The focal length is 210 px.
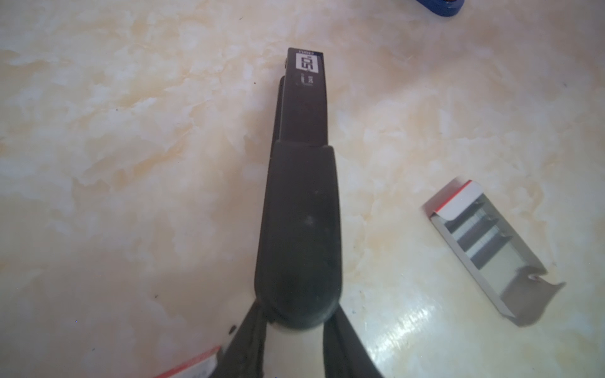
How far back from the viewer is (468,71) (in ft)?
0.608

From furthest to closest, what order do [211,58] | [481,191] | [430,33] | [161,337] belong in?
[430,33] → [211,58] → [481,191] → [161,337]

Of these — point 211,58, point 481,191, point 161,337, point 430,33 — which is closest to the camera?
point 161,337

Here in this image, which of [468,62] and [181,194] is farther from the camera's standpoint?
[468,62]

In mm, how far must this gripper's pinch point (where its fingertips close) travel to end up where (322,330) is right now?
42

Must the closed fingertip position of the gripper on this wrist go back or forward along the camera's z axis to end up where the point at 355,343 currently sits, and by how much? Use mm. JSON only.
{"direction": "back", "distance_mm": 28}

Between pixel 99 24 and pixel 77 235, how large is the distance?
0.158m

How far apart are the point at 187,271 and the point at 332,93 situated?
0.155 m

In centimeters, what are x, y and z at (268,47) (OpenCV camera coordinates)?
(-2.1, -10.9, 17.6)

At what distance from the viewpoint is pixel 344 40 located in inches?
7.25

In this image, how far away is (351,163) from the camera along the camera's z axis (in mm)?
153

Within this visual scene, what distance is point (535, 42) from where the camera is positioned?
201 mm

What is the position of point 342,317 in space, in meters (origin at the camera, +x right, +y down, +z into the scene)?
(0.018, 0.044, 0.078)

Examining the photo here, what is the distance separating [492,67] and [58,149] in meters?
0.346

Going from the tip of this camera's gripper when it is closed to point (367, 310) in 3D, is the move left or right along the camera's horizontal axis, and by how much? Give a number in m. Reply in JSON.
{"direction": "right", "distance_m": 0.045}

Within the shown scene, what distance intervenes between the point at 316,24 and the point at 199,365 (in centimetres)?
24.6

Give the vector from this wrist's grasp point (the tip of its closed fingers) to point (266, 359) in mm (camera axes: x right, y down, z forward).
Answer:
(-15, 38, 23)

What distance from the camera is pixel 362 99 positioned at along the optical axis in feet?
0.554

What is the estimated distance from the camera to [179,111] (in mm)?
154

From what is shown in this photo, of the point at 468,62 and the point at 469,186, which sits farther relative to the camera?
the point at 468,62

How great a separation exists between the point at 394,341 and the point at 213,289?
0.110 metres

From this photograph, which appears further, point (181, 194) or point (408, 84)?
point (408, 84)

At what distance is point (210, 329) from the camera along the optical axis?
0.391 feet

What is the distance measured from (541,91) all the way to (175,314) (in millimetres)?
326

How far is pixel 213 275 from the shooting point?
0.127 meters

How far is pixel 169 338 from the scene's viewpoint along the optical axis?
0.382 ft

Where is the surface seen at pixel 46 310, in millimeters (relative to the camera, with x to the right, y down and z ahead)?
(-137, 63, 116)
